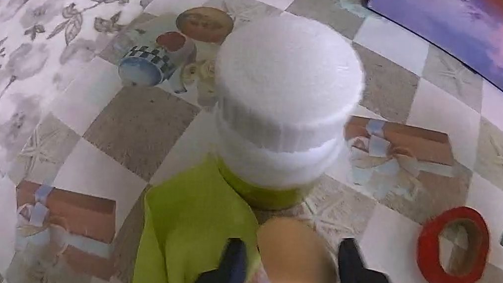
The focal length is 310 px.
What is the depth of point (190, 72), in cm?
20.9
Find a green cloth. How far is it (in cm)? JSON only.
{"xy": [186, 240], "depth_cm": 13.5}
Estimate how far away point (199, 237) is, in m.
0.136
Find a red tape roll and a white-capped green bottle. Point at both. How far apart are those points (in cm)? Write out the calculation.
Red tape roll: at (454, 247), depth: about 18.5 cm
White-capped green bottle: at (285, 106), depth: about 8.9 cm
Difference across the image: about 13.8 cm
Depth difference = 18.5 - 8.9 = 9.6 cm
Total distance = sqrt(difference across the image^2 + depth difference^2) = sqrt(13.8^2 + 9.6^2) = 16.8 cm
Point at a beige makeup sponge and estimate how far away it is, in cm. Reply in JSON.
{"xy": [301, 271], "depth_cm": 10.8}
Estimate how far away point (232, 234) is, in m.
0.136
